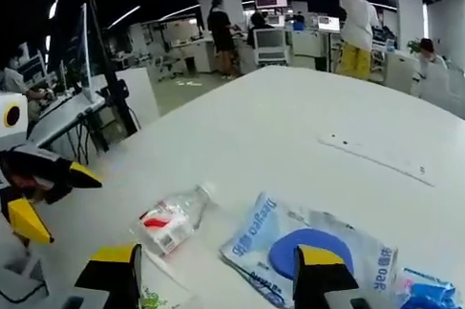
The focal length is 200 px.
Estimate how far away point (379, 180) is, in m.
0.27
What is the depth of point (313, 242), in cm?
21.1
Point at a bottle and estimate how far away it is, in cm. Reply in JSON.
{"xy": [171, 216], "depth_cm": 23.5}
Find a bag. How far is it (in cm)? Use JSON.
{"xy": [284, 252], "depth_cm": 21.2}
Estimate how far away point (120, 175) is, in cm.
41.1
